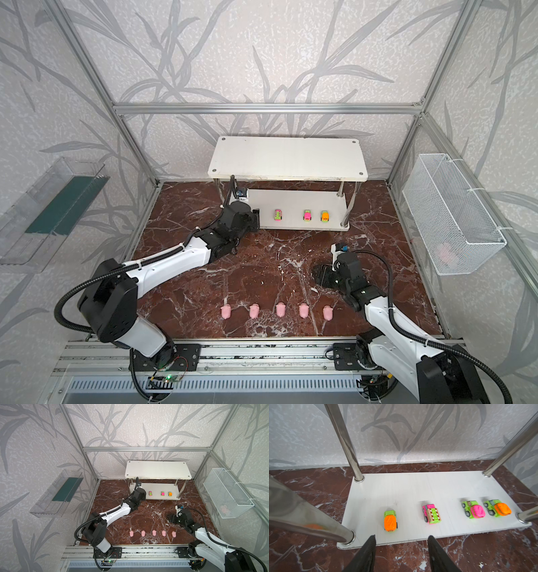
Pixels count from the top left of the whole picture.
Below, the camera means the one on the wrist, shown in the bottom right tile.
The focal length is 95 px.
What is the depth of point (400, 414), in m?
0.339
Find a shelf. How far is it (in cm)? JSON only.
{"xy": [414, 485], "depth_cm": 30.1}
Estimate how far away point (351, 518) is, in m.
0.228
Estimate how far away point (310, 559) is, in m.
0.231
